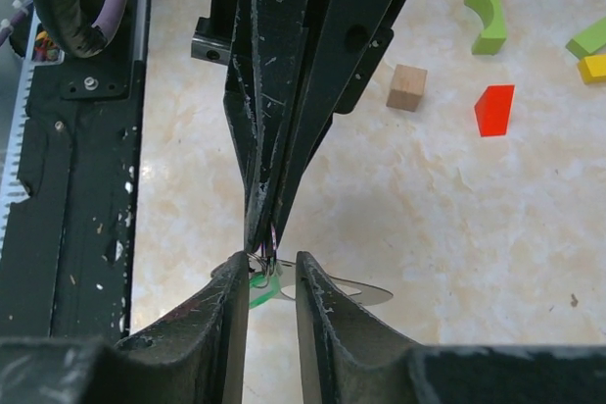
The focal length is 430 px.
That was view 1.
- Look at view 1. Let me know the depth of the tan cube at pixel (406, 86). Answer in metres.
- 0.398 m.
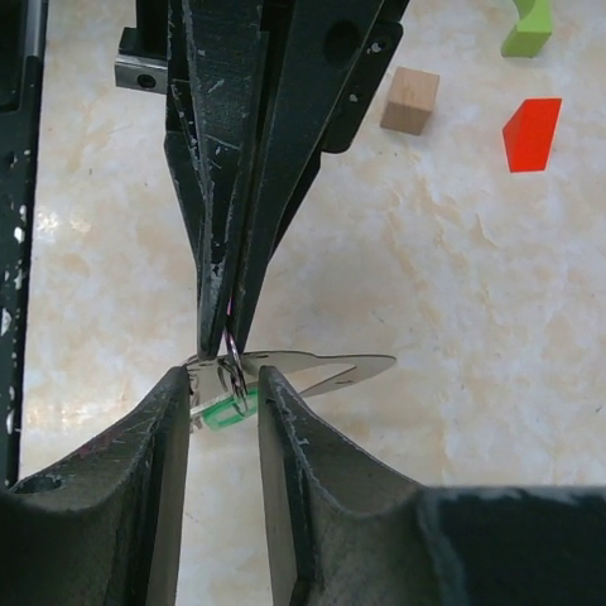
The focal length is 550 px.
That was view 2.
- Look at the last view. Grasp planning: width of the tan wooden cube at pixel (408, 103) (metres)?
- 0.031 m.
